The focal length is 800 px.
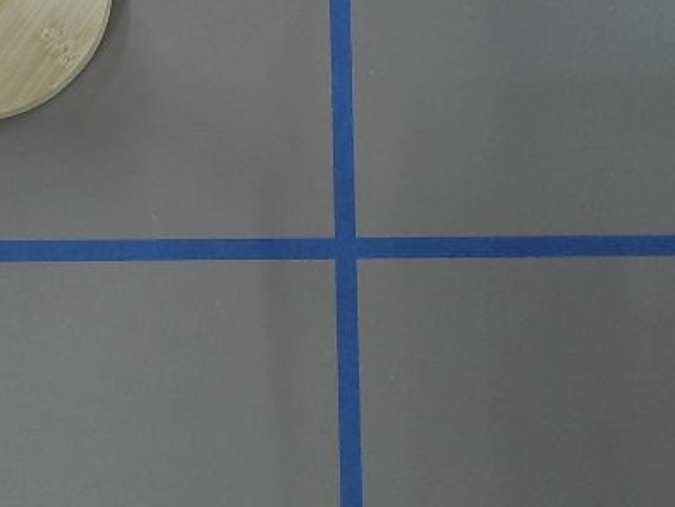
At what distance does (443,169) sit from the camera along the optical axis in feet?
1.260

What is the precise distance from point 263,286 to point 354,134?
8.4 centimetres

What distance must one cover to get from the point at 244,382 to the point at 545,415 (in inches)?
5.51

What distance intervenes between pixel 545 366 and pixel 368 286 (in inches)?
3.56

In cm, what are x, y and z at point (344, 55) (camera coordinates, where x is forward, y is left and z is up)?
(37.9, -0.3, 9.5)

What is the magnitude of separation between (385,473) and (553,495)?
0.257 ft

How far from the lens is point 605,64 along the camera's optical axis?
0.395 m

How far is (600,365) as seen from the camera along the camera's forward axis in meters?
0.391

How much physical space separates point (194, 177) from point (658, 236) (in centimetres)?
22.2

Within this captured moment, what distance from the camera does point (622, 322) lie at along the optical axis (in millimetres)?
392

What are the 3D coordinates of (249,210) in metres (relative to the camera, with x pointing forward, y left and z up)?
(0.373, 0.041, 0.020)

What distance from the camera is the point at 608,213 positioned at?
39.3 centimetres

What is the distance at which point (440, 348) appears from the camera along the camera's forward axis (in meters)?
0.382

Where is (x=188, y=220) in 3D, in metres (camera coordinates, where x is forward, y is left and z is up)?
(0.369, 0.070, 0.015)

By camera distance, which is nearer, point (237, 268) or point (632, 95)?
point (237, 268)

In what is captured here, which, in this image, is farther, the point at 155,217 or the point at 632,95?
the point at 632,95

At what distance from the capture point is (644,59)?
39.7cm

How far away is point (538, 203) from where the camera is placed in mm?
389

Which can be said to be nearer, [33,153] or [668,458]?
[33,153]

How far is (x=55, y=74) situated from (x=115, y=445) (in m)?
0.172

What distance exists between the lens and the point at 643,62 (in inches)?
15.63
